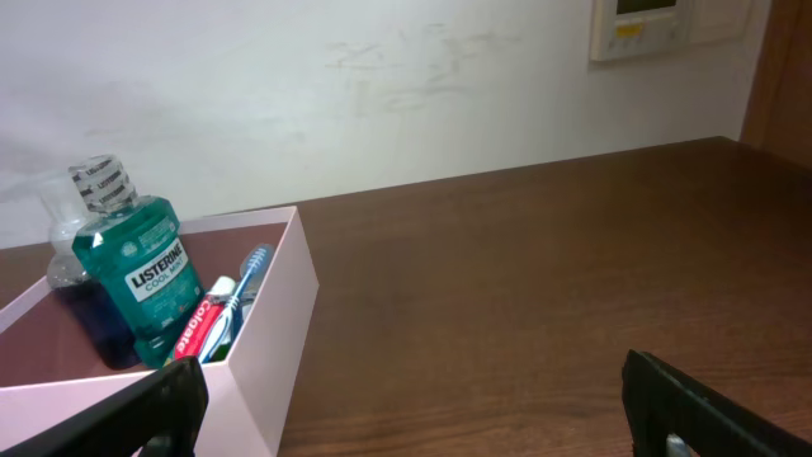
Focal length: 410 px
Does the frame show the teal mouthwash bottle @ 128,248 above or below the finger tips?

above

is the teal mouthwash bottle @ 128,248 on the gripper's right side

nope

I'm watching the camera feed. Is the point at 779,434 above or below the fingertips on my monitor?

below

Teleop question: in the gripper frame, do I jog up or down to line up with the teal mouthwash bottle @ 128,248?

down

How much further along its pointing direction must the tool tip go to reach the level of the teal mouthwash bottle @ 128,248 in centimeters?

19.3

